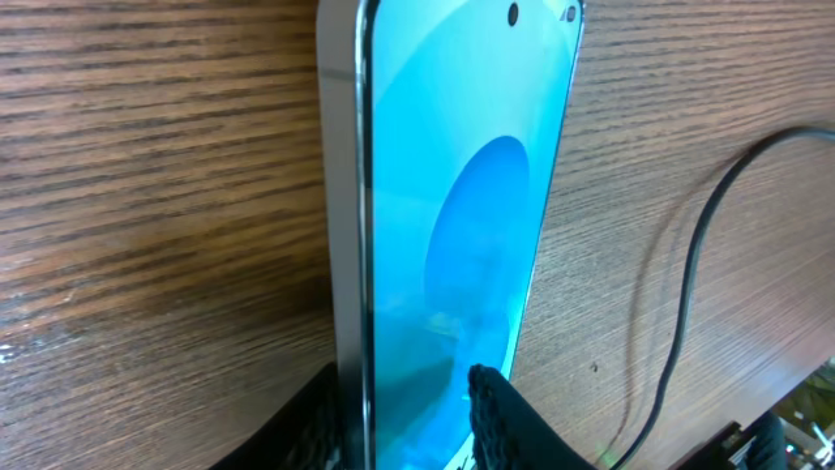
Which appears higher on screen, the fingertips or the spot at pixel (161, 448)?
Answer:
In the photo, the fingertips appear higher than the spot at pixel (161, 448).
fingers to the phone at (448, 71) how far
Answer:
6.6 centimetres away.
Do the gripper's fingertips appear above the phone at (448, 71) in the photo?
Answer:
No.
